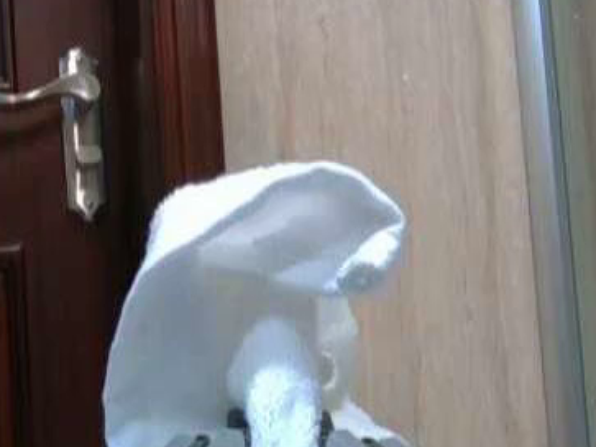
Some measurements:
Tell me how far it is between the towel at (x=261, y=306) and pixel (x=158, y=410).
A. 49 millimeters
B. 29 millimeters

A

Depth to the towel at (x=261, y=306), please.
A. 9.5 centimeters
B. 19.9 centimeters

B

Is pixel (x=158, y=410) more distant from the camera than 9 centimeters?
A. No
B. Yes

B

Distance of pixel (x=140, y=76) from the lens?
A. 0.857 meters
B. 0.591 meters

B

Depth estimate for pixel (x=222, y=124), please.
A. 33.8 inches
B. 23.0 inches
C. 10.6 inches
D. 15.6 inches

B

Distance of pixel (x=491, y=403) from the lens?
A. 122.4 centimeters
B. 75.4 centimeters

B

